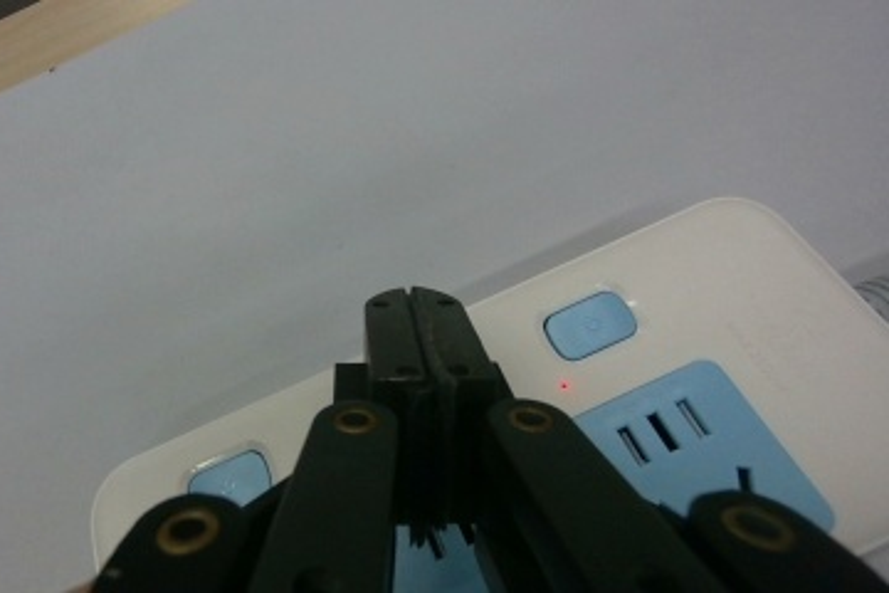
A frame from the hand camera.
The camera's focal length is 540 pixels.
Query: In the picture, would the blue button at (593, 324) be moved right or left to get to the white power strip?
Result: right
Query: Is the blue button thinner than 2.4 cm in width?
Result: yes
